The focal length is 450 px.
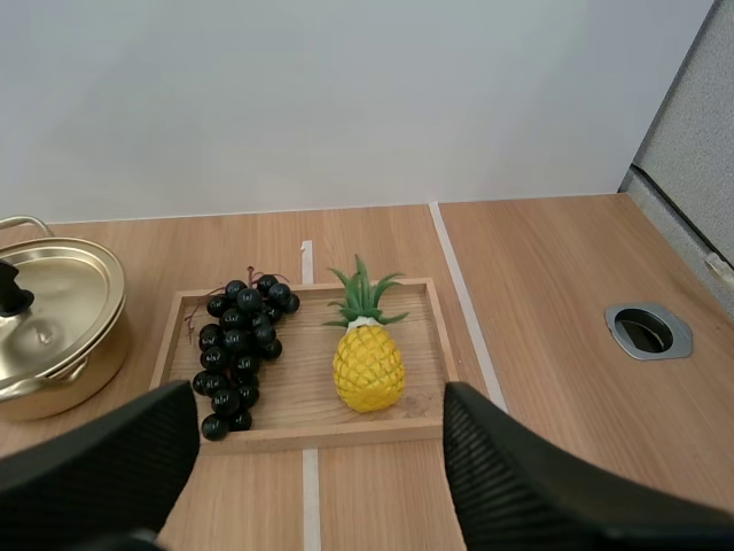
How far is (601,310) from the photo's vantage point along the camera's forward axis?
1.514 feet

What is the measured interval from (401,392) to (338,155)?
29.1cm

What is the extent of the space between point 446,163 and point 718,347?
342 mm

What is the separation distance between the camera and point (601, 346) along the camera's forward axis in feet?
1.414

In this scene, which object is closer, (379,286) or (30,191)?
(379,286)

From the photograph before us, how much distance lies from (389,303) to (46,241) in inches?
13.08

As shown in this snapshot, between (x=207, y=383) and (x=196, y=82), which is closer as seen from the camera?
(x=207, y=383)

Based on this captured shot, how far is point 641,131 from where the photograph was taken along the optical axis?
1.753 ft

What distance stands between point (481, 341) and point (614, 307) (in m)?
0.154

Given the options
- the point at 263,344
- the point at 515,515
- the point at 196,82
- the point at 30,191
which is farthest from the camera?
the point at 30,191

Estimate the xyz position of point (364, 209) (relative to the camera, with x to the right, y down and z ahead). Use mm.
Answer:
(-7, -90, 569)

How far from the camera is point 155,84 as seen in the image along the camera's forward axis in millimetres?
434

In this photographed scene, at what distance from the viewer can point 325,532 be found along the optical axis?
31.7cm

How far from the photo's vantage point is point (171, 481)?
0.330ft

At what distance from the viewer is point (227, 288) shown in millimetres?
403

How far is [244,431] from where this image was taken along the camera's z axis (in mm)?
348

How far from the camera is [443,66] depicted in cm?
45.2

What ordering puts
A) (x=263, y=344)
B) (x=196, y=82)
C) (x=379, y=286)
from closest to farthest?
(x=263, y=344) < (x=379, y=286) < (x=196, y=82)

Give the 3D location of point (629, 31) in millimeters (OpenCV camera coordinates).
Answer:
(263, -252, 446)

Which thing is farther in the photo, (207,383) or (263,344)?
(263,344)

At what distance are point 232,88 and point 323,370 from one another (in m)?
0.294

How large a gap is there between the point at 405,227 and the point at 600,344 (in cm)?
25.0

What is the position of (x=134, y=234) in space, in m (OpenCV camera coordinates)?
(-0.284, -0.055, 0.534)
